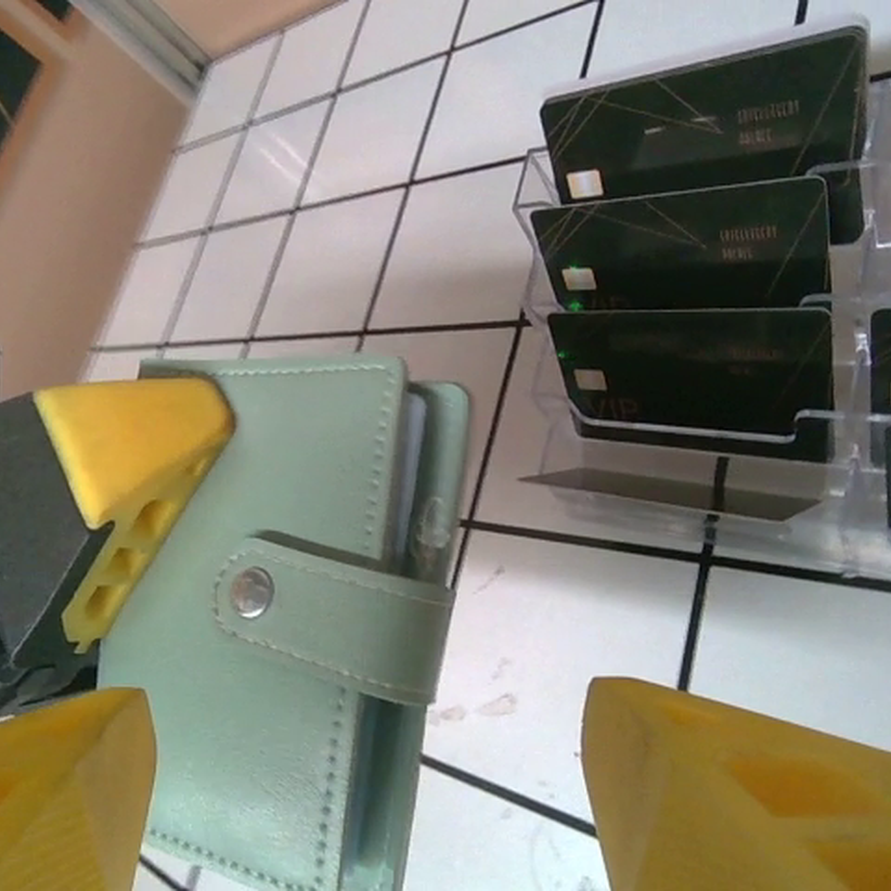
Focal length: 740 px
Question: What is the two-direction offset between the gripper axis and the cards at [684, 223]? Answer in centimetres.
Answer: Go 9.6 centimetres right and 3.7 centimetres up.

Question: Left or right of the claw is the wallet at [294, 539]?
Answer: Left.

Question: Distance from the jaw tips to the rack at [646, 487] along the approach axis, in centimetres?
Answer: The rack at [646, 487]: 17.9 centimetres.

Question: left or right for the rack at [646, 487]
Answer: Right!

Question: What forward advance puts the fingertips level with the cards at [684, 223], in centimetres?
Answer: Estimated 15.4 centimetres.

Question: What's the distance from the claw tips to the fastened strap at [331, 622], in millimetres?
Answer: 46 millimetres.

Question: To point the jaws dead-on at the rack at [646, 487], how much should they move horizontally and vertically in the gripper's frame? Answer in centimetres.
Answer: Move 11.2 centimetres right and 6.5 centimetres down.

